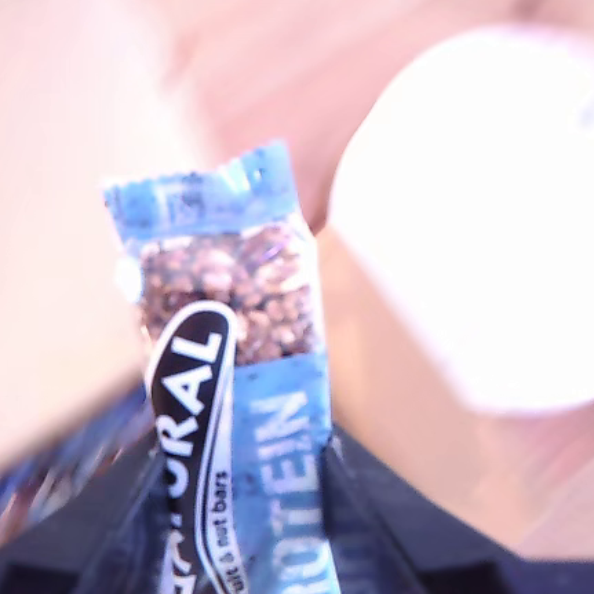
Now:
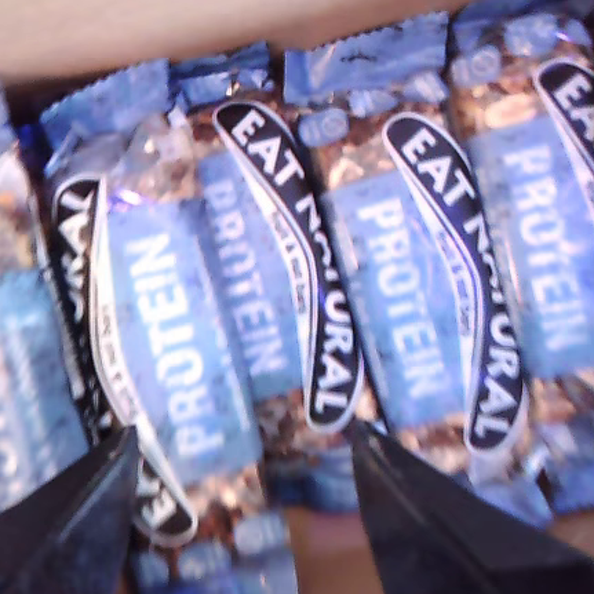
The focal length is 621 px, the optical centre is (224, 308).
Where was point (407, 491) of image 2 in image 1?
on the gripper
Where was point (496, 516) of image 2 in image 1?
on the gripper
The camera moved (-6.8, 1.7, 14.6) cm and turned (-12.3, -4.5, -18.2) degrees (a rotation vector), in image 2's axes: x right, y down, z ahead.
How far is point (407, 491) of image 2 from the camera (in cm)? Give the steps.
In image 1: it moves with the camera, so can't triangulate
Depth ≈ 9.9 cm
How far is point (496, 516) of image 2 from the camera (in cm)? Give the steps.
In image 1: it moves with the camera, so can't triangulate
Depth ≈ 9.0 cm
